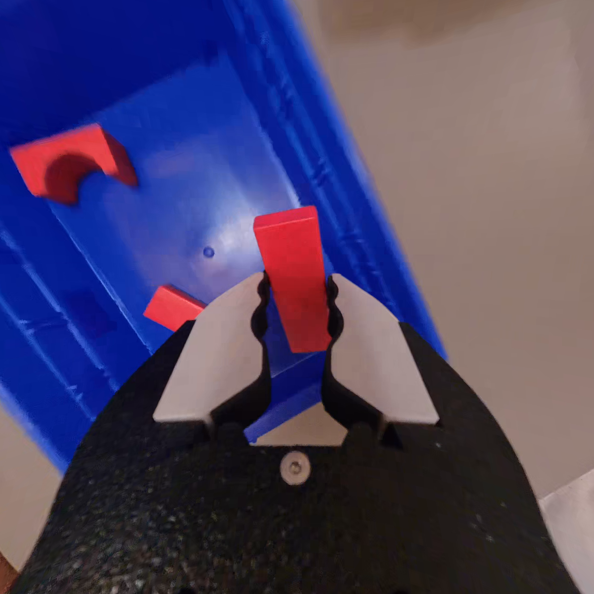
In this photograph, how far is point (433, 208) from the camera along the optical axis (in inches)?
9.43

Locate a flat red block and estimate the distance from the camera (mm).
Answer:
(290, 273), 125 mm

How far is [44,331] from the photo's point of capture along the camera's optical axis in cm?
15.2

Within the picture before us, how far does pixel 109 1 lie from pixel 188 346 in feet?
0.667

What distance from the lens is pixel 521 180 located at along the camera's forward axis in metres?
0.244

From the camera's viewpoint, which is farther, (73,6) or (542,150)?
(542,150)

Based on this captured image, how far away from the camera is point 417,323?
14.9cm

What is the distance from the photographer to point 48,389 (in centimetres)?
13.9

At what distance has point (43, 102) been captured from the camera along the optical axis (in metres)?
0.170

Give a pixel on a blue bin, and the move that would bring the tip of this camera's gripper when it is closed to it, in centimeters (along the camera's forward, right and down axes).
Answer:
(179,154), offset (6.5, -9.7, -10.8)

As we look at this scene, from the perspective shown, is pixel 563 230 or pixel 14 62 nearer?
pixel 14 62

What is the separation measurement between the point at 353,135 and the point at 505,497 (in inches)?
9.97

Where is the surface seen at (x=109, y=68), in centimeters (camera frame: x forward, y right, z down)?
(17.1, -12.9, -15.7)

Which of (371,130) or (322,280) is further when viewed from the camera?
(371,130)

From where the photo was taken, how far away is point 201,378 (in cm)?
7.1

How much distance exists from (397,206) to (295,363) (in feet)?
0.584

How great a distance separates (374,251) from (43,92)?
240mm

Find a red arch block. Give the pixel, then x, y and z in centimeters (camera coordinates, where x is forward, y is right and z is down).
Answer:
(69, 164), at (18.2, -16.7, -9.7)

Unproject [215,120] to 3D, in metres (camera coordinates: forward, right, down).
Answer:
(0.208, -0.068, -0.147)

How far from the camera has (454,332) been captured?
0.846 feet
